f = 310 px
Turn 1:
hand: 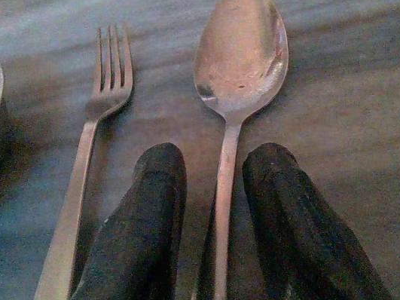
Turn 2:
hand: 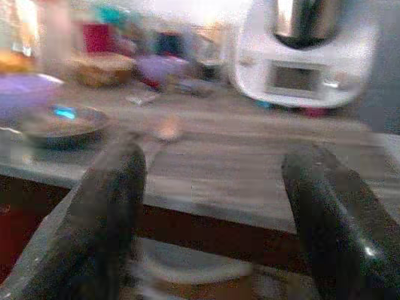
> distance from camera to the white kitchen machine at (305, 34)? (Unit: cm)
64.4
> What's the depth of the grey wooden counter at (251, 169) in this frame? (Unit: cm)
37.8
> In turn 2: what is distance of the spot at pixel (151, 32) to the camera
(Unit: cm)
91.0
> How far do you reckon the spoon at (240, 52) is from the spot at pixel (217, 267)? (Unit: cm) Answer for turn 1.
8.6
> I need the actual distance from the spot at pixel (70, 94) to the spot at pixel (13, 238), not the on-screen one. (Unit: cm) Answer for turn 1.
7.5
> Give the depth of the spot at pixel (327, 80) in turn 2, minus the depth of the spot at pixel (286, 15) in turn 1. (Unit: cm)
46.8
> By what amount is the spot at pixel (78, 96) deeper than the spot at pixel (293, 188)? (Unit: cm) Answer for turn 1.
7.2
